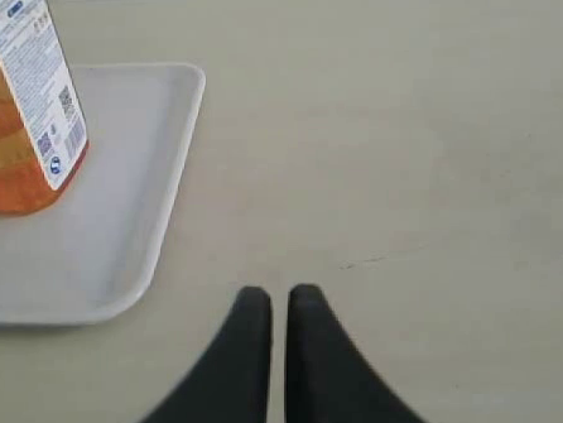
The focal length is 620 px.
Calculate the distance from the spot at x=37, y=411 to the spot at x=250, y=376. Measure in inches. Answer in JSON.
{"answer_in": 9.8}
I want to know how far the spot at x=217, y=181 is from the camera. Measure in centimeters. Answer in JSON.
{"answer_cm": 41.8}
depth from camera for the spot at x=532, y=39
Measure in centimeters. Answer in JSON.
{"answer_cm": 53.8}
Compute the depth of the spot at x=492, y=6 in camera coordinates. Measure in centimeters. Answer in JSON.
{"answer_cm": 59.4}
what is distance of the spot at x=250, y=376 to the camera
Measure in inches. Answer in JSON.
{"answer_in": 3.3}
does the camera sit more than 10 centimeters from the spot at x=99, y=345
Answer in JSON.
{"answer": true}
